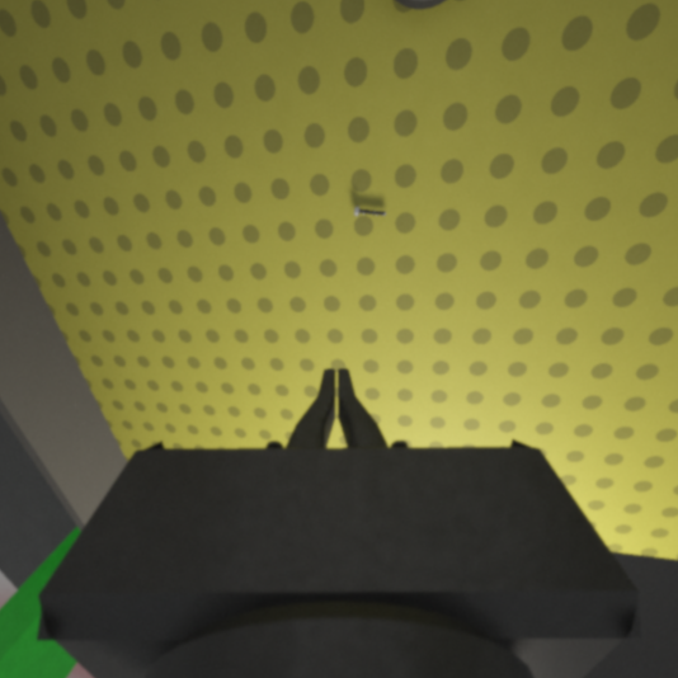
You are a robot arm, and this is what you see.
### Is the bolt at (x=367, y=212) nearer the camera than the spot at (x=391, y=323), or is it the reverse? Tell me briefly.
The bolt at (x=367, y=212), by the look of it.

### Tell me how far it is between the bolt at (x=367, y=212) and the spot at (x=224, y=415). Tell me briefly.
Looks like 0.419 metres.

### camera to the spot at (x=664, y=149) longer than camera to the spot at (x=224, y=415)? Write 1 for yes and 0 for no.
0

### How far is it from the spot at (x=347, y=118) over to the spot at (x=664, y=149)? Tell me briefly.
Best guess: 0.305 metres.

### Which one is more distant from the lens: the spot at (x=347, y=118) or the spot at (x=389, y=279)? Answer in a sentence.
The spot at (x=389, y=279) is more distant.

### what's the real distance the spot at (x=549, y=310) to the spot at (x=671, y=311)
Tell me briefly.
0.124 metres

